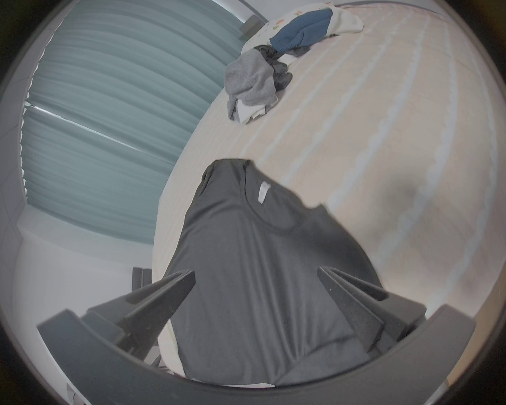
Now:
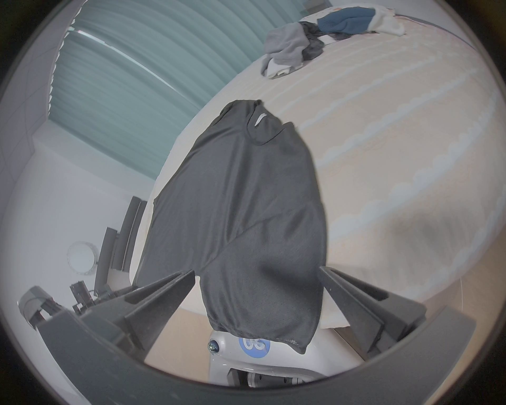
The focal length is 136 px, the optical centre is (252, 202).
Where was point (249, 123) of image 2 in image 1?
[248, 195]
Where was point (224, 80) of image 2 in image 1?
[188, 129]
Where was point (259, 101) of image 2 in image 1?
[248, 161]
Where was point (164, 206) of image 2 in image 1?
hidden
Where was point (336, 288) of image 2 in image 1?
on the gripper
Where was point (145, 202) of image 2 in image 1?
[147, 270]
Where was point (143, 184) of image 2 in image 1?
[139, 252]
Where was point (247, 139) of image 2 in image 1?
[259, 223]
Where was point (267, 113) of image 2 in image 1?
[269, 181]
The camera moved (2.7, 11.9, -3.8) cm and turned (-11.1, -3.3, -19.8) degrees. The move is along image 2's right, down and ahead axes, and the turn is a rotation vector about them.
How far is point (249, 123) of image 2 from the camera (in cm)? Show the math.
Match in image 1: (248, 195)
Lens distortion: too large to triangulate
Estimated depth ~ 27.0 cm
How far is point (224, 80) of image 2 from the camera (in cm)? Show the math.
Match in image 1: (188, 129)
Lens distortion: too large to triangulate
Estimated depth ~ 110.7 cm
